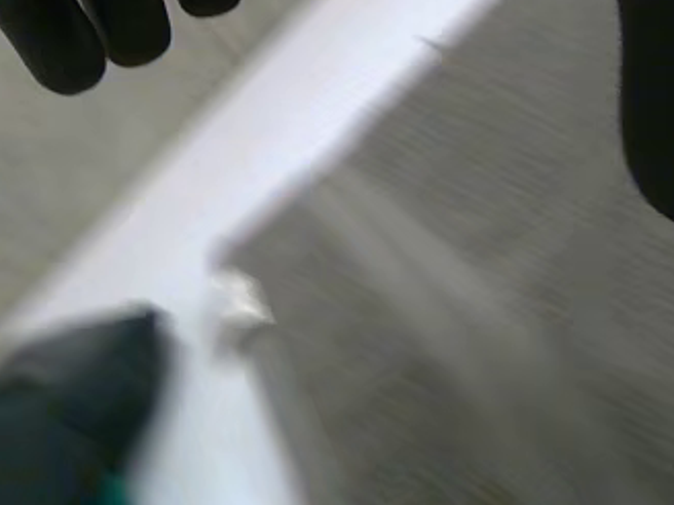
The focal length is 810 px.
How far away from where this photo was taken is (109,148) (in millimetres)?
694

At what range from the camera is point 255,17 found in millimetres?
716

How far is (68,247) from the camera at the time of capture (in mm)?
701

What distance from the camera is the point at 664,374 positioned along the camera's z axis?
0.762 ft

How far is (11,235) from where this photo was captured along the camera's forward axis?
0.674m

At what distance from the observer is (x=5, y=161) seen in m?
0.654

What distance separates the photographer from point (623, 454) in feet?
0.744

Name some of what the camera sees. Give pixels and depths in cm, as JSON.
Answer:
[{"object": "towel", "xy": [638, 413], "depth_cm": 23.1}]

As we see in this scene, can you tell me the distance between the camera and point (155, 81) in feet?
2.280
